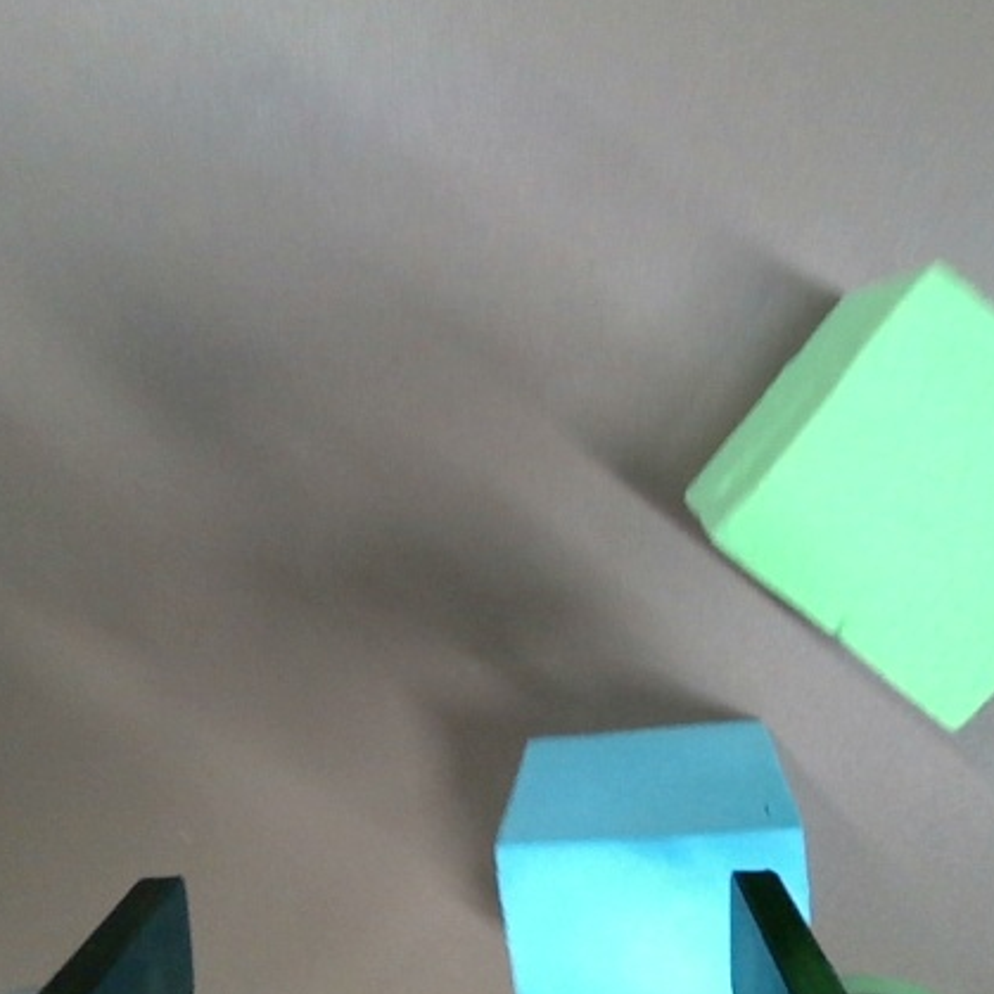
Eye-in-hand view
[request] If the green block at pixel 931,485 started tipping sideways toward the light blue block at pixel 629,829, which side of the green block at pixel 931,485, right or left as the camera sees it, would need a brace? Answer in JSON.
[reply] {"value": "left"}
[request] Would a person facing the camera see the light blue block at pixel 629,829 to the left of the green block at pixel 931,485? Answer in JSON.
[reply] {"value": "no"}
[request] Reading the picture upward from its lower edge, which comes last, the green block at pixel 931,485 or the light blue block at pixel 629,829? Answer in JSON.
[reply] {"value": "the green block"}
